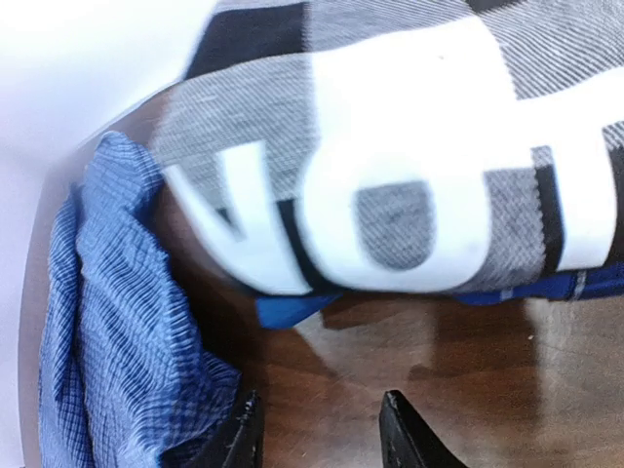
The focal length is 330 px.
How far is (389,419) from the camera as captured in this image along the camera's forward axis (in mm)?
87

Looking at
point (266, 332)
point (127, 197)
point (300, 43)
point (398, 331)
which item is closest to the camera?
point (300, 43)

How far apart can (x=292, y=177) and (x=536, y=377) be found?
0.393ft

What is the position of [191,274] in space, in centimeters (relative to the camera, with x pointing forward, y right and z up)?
(20.7, -8.3, -2.8)

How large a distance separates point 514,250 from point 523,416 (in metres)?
0.10

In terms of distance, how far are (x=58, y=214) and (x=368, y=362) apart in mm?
361

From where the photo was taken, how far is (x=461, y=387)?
115 mm

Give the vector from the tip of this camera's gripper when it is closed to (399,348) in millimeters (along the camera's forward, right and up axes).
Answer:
(40, 34, 5)

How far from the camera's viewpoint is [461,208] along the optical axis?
0.05 meters

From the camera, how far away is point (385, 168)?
5.5cm

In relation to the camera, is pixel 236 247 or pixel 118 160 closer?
pixel 236 247

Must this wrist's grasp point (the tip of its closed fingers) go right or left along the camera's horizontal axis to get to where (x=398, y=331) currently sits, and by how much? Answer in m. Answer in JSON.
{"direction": "right", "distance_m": 0.033}

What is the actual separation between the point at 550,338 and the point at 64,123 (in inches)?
25.42

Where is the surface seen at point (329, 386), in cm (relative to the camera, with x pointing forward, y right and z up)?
(14.3, 0.6, -7.2)

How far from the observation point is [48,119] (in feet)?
1.33

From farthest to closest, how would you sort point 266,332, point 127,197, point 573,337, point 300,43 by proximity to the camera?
point 127,197, point 266,332, point 573,337, point 300,43

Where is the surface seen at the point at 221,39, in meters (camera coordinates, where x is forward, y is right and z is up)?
(0.078, -0.026, 0.053)

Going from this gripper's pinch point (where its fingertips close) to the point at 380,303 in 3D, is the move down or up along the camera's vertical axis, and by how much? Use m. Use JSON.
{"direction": "up", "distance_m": 0.023}

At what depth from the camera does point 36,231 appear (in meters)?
0.49

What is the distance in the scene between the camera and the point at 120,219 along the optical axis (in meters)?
0.24

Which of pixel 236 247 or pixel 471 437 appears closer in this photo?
pixel 236 247

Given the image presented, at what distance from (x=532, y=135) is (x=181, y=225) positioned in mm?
224

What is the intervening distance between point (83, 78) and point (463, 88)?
459 mm

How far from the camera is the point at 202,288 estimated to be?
0.20 m

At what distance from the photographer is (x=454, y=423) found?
0.367ft

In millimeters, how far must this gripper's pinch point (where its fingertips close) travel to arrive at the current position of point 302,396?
62

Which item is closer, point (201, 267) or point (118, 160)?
point (201, 267)
